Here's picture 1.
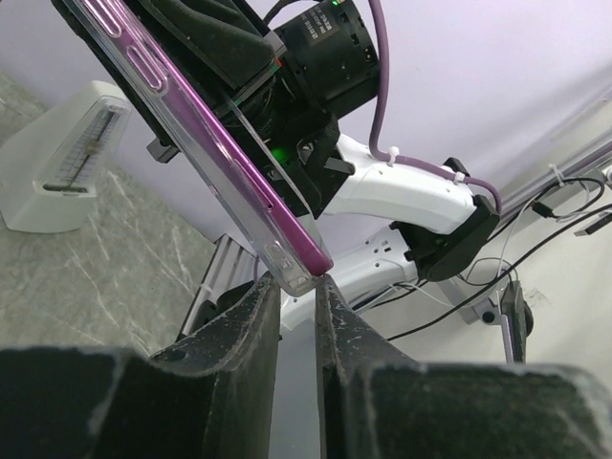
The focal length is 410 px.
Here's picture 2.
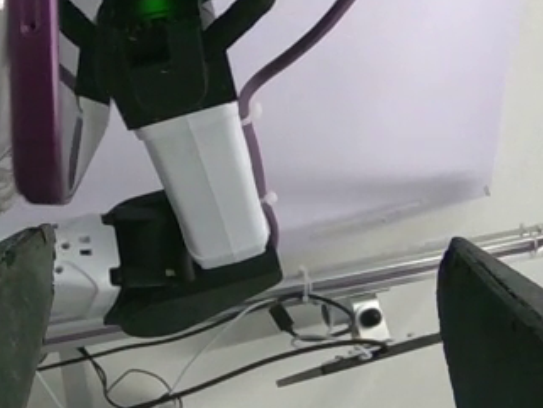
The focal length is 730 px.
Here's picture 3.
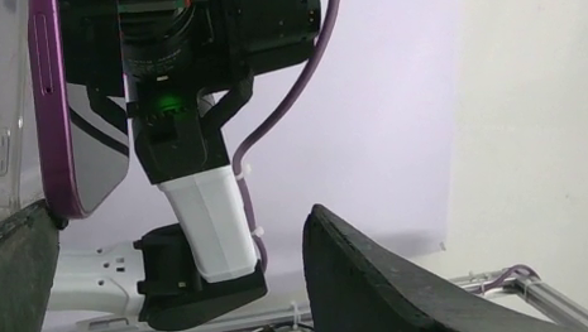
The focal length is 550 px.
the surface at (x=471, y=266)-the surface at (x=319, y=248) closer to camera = The surface at (x=319, y=248).
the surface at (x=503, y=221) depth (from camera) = 109.9 cm.
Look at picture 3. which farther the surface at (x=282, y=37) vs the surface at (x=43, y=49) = The surface at (x=282, y=37).
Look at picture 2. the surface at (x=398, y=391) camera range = 126.4 cm.
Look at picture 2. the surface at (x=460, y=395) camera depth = 13.1 cm.
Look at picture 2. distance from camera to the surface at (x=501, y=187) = 106.3 cm.
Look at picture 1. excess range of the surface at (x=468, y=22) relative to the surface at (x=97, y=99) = 18.9 cm.
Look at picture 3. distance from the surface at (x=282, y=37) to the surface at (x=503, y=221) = 90.1 cm.
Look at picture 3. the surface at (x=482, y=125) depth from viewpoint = 101.6 cm.
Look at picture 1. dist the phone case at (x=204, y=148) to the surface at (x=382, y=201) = 28.0 cm.
